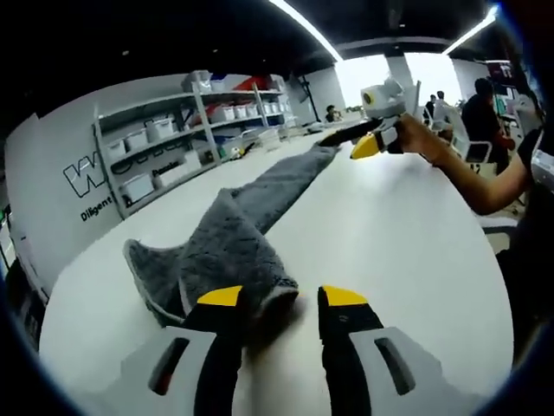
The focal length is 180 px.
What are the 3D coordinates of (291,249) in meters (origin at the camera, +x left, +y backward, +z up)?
(-0.011, -0.195, -0.045)

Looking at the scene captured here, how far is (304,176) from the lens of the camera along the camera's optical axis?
0.370 m

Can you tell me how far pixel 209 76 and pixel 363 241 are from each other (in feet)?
10.762

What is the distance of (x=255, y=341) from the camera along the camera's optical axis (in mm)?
104

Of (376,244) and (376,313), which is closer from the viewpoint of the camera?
(376,313)

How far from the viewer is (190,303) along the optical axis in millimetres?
121

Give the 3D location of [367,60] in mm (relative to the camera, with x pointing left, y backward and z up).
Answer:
(-2604, -3718, 4403)

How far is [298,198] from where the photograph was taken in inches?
12.57

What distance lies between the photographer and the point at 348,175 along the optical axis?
347mm

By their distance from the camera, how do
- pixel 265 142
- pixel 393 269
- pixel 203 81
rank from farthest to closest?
pixel 203 81 > pixel 265 142 > pixel 393 269

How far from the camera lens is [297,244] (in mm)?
199

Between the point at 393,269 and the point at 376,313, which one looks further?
the point at 393,269

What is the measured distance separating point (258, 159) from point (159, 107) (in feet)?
7.506

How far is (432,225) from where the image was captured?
0.146 metres

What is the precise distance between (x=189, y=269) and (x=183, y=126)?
3231mm

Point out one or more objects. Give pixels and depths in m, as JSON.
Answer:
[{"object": "white table", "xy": [398, 252], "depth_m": 0.138}, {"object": "long grey towel", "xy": [246, 226], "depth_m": 0.202}]

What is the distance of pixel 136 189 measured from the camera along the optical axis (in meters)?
1.706

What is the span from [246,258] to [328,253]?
7.8 cm
